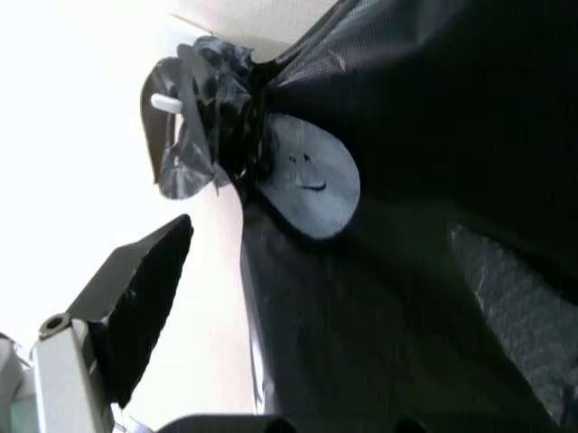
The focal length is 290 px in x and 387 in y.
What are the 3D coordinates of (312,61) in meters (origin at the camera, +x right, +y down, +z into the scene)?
(0.013, -0.056, 0.139)

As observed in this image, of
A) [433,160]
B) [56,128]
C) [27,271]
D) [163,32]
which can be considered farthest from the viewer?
[27,271]

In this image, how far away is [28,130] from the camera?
1.095 feet

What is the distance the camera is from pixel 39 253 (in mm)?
452

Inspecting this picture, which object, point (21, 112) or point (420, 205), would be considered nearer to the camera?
point (420, 205)

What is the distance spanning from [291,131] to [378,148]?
47mm

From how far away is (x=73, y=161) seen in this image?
33.5 cm

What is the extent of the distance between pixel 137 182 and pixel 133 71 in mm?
95

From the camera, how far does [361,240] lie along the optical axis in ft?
0.559

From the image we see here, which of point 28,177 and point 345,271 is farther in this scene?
point 28,177

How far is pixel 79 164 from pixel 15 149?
3.88 inches

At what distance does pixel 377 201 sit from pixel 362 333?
5.7cm

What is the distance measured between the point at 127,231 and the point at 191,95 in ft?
0.852

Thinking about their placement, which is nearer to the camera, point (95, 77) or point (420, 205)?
point (420, 205)

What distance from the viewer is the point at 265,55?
0.179 metres

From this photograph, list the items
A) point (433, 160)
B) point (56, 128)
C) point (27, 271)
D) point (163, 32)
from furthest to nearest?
point (27, 271) > point (56, 128) > point (163, 32) > point (433, 160)

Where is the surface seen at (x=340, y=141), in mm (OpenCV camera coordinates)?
(29, -31, 157)

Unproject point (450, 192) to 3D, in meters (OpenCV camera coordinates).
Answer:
(0.084, -0.010, 0.149)

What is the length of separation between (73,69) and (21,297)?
0.428m

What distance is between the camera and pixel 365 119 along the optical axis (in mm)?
146

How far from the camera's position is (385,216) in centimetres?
16.3

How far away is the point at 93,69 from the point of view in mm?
259

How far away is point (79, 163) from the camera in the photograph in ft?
1.096
